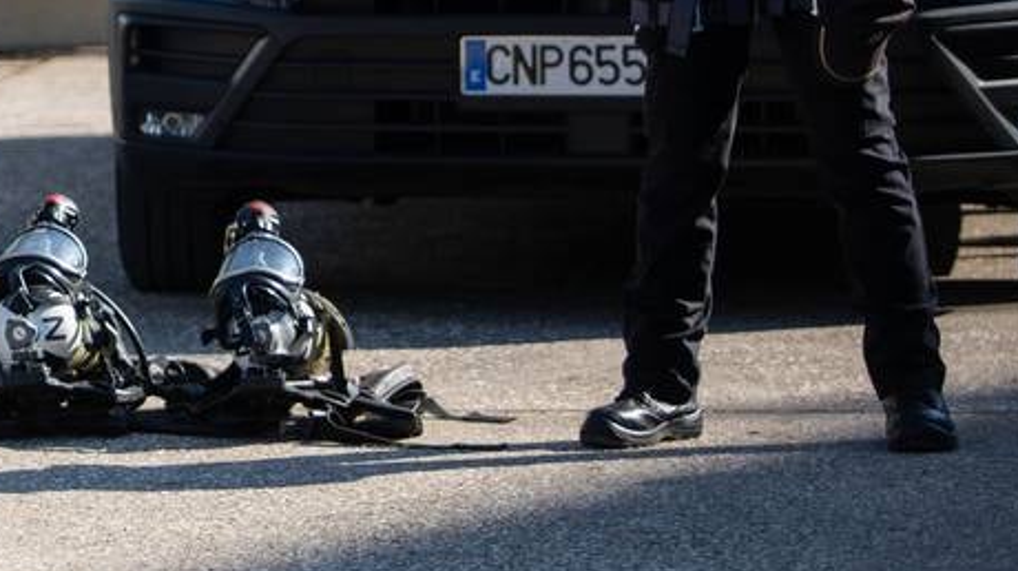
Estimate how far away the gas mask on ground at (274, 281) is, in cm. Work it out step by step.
Endpoints: (237, 211), (337, 376)
Actual span ≈ 35.2 cm
Span in the image = √((337 - 237)² + (376 - 211)²) = 193 px
Focal length ≈ 8220 px
Distance = focal length · actual span / span in the image = 8220 · 35.2 / 193 = 1499.2 cm
